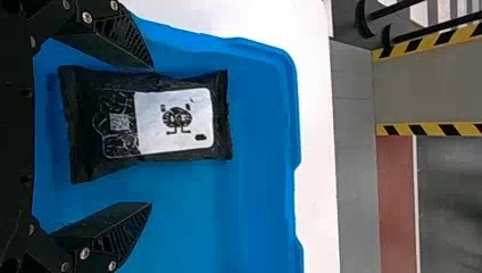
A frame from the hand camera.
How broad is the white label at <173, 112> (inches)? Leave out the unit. 2.5
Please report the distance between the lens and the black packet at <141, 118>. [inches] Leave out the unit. 7.9
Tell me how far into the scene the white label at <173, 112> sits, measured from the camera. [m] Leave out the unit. 0.212
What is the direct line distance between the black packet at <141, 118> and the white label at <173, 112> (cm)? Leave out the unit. 2.7
